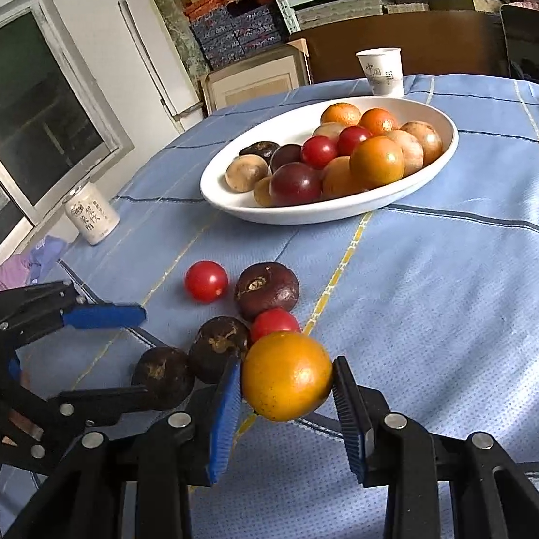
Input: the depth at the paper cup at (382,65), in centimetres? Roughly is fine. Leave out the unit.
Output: 34
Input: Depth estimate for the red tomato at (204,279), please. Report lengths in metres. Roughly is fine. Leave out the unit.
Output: 0.20
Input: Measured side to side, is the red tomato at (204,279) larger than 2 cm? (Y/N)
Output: Y.
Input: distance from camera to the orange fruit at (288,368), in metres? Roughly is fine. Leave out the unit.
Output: 0.11
